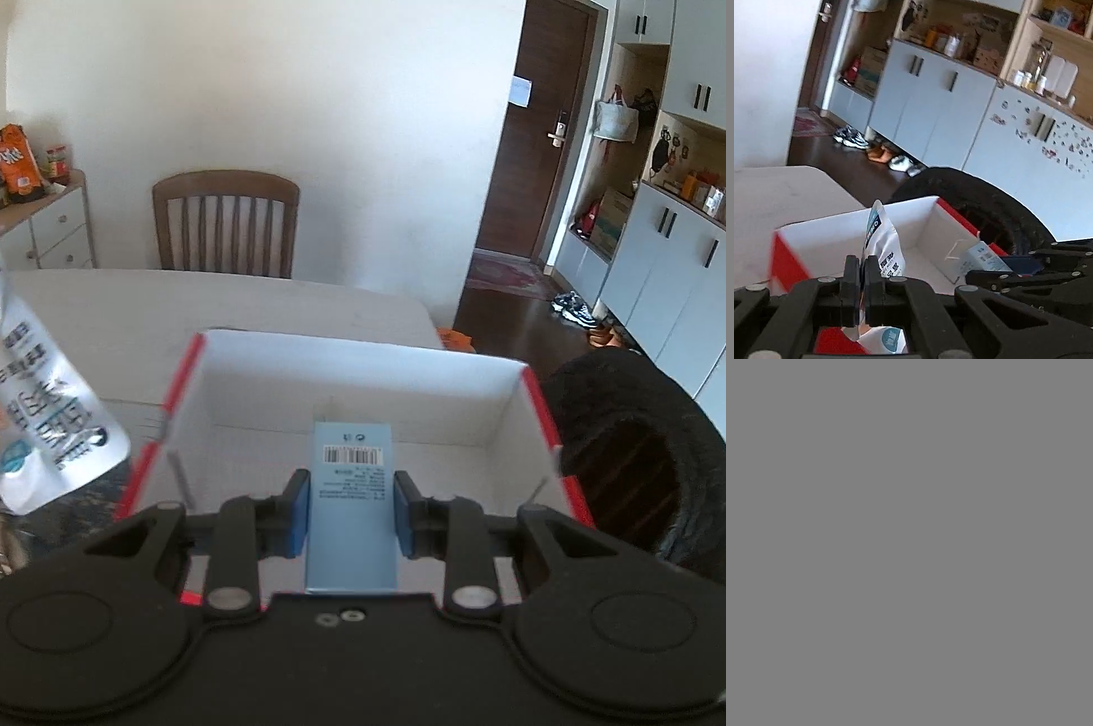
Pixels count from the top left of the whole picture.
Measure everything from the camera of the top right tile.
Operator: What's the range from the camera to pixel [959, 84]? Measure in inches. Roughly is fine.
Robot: 88 inches
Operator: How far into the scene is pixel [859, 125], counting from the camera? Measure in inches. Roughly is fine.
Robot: 119 inches
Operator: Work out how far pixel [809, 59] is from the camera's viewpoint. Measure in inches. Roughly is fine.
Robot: 121 inches
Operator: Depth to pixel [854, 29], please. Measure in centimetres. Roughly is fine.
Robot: 298 centimetres
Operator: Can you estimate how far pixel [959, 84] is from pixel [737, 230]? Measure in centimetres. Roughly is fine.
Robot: 203 centimetres
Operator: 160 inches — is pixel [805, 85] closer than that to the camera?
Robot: yes
